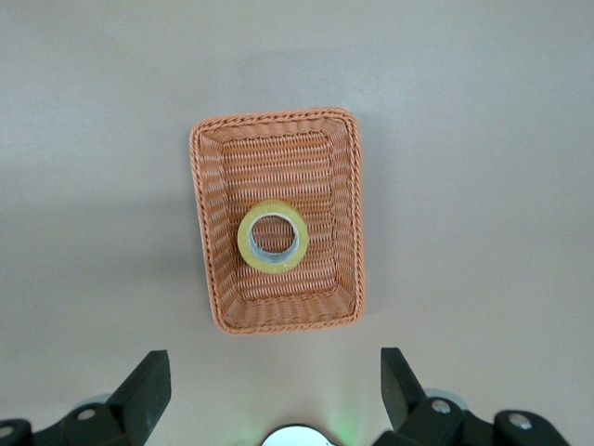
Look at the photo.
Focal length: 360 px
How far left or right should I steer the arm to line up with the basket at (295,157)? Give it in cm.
right: 0.9

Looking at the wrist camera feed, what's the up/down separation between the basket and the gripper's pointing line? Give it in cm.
up: 11.8

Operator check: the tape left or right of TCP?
left

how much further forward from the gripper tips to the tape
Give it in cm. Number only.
42.0

